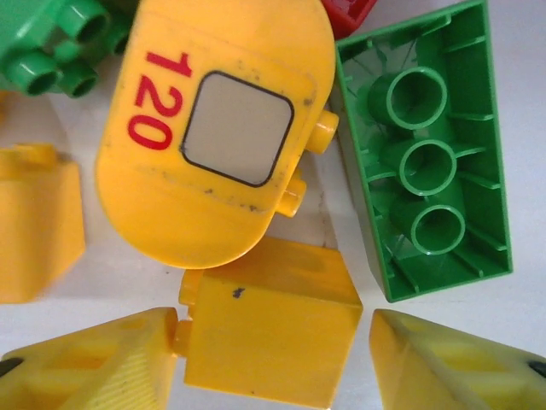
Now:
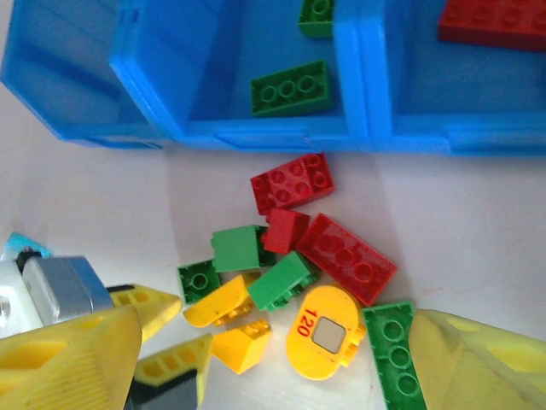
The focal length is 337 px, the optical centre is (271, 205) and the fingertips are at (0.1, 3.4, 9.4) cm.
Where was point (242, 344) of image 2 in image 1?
out of view
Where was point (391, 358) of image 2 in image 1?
[405, 175]
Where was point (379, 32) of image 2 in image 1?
out of view
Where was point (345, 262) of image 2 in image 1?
out of view
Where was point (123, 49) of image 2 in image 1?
out of view
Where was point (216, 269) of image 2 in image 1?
out of view
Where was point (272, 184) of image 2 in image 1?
out of view
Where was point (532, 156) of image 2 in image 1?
out of view
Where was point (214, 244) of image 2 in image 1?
out of view
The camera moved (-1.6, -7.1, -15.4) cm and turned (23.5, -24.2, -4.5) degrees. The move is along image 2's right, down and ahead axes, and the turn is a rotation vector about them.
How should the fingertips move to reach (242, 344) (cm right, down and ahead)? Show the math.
Match in image 1: out of view, so can't triangulate
Depth ≈ 24.3 cm
Right of the camera = (x - centre x) × depth / focal length = (242 - 271) × 24.3 / 337 = -2.1 cm
Down from the camera = (y - centre y) × depth / focal length = (344 - 205) × 24.3 / 337 = 10.0 cm
Offset = (right, down, depth) - fingertips = (-2.1, 10.0, 24.3) - (0.1, 3.4, 9.4) = (-2.2, 6.6, 14.9) cm
Is that point where the fingertips would close? no
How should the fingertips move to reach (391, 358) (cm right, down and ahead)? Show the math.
Match in image 1: (405, 175)
Lens distortion: small
Without the rotation = (405, 175) rotated by (-23.5, 24.2, 4.5) degrees = (636, 358)
Parallax in x = 636 - 391 = 245 px
Pixels from centre = 636 - 271 = 365 px
Depth = (focal length × move right - pixels from centre × move ahead) / parallax = (337 × (-1.6) - 365 × (-15.4)) / 245 = (-539.2 - (-5621)) / 245 = 5081.8 / 245 = 20.7 cm
Right of the camera = (x - centre x) × depth / focal length = (391 - 271) × 20.7 / 337 = 7.4 cm
Down from the camera = (y - centre y) × depth / focal length = (358 - 205) × 20.7 / 337 = 9.4 cm
Offset = (right, down, depth) - fingertips = (7.4, 9.4, 20.7) - (0.1, 3.4, 9.4) = (7.3, 6.0, 11.3) cm
Is that point where the fingertips would close? no
